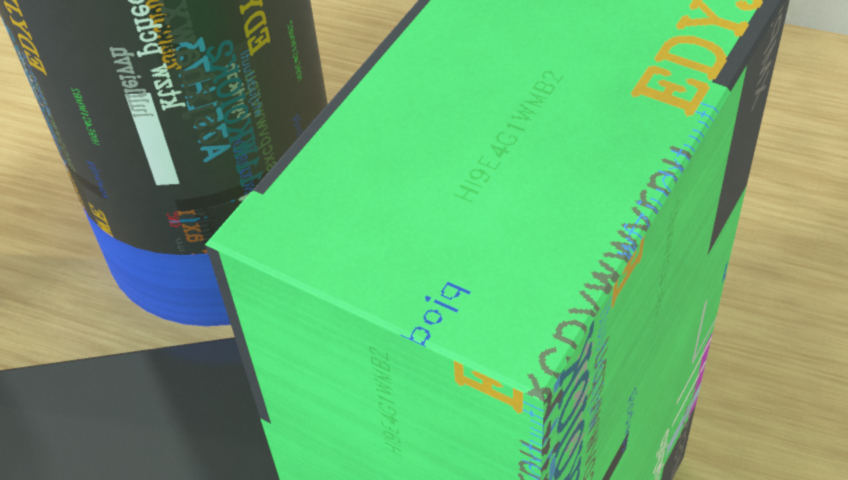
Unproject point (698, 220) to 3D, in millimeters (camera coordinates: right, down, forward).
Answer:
(53, -4, 234)

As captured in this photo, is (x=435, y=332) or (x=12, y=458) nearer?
(x=435, y=332)

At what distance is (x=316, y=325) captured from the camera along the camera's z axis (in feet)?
0.649

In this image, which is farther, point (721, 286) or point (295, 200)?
point (721, 286)

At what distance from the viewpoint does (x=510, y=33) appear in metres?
0.225

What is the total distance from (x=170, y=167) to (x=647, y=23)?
0.172 meters

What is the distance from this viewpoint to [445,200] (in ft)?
0.657

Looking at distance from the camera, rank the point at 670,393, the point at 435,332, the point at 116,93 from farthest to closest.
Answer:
the point at 116,93, the point at 670,393, the point at 435,332

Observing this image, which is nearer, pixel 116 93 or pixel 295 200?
pixel 295 200

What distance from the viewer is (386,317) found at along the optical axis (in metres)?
0.186

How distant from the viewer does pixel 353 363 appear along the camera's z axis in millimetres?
201

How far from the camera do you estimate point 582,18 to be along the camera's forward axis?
0.226m

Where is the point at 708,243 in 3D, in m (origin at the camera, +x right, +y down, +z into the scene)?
(0.060, 0.001, 0.256)

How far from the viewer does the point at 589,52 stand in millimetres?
221

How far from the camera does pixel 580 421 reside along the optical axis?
8.11 inches

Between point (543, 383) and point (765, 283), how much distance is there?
0.839 feet

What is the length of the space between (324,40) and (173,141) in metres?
0.171

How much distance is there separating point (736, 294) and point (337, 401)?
23.0 cm

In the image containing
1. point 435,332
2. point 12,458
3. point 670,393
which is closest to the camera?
point 435,332

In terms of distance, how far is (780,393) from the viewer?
0.386 metres

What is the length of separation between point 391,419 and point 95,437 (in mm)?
200

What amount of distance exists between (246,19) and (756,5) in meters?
0.149

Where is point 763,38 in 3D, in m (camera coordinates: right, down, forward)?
(0.062, -0.037, 0.222)
